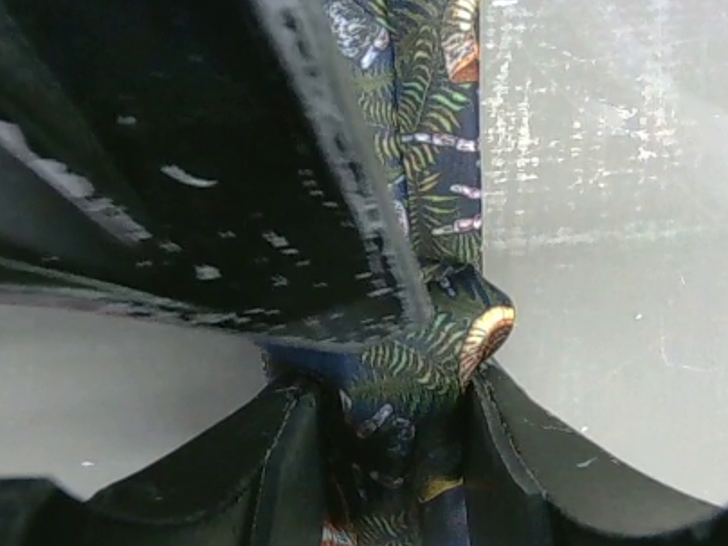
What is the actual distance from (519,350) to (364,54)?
7.1cm

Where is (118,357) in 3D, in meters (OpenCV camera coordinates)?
(-0.053, 0.018, 0.154)

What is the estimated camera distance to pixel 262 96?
2.37 inches

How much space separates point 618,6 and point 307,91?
100 mm

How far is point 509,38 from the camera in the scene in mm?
138

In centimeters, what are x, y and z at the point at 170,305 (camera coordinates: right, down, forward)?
(-2.2, 0.4, 8.0)

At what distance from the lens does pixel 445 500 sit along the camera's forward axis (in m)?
0.13

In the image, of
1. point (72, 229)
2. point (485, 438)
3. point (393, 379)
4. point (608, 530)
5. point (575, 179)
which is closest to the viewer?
point (608, 530)

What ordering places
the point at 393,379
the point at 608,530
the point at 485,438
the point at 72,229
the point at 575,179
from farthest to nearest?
the point at 575,179, the point at 393,379, the point at 485,438, the point at 72,229, the point at 608,530

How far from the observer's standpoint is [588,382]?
0.512ft

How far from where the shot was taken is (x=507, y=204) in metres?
0.15

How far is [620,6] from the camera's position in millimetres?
136

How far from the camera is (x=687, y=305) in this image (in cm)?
15.2

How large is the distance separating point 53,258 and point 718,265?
134 mm

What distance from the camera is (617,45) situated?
5.43 inches

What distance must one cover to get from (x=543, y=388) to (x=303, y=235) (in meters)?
0.10

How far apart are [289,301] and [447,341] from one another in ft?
0.15

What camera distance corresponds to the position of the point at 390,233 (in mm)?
78

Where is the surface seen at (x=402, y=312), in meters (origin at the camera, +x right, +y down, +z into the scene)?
(0.005, 0.005, 0.092)

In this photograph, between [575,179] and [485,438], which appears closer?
[485,438]

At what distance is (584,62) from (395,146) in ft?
0.14

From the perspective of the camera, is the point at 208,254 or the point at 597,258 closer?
the point at 208,254

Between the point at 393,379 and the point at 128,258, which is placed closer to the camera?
the point at 128,258
